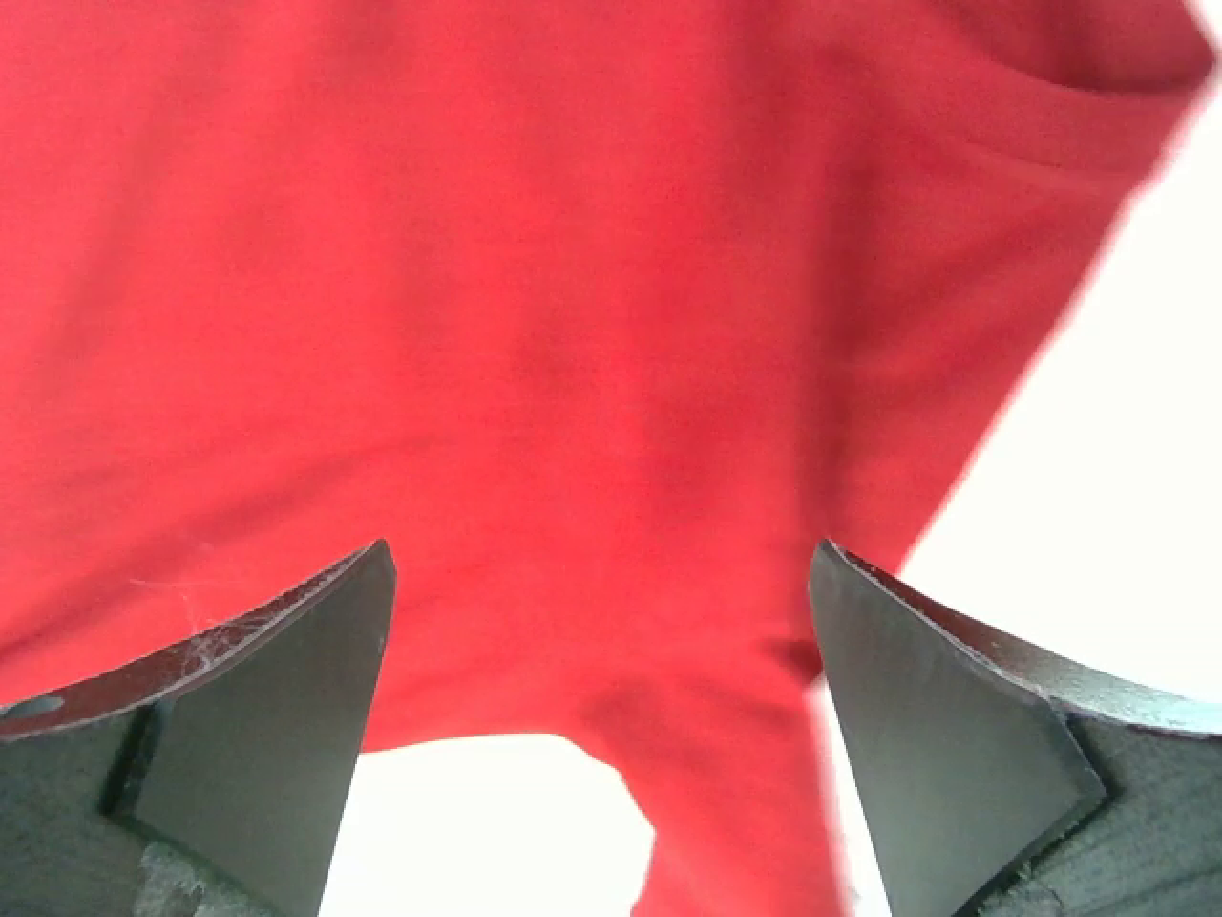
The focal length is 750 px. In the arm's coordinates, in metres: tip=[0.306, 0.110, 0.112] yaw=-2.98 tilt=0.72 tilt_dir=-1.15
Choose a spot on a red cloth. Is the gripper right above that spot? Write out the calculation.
Red cloth: pixel (573, 287)
Going straight down, the gripper lands at: (666, 472)
Offset right in the image: about -0.030 m
Offset up in the image: about 0.060 m
Image right, in the arm's axes = (cos(yaw), sin(yaw)) = (cos(-2.98), sin(-2.98)) = (-0.987, -0.161)
Image up, in the arm's axes = (-sin(yaw), cos(yaw)) = (0.161, -0.987)
Move = offset right * image right + offset up * image up = -0.030 * (-0.987, -0.161) + 0.060 * (0.161, -0.987) = (0.039, -0.054) m
New position = tip + move = (0.306, 0.110) + (0.039, -0.054) = (0.345, 0.056) m
Length of the move = sqrt(0.039^2 + (-0.054)^2) = 0.067 m
Lined up (within 0.02 m)? 0.067 >= 0.02, so no
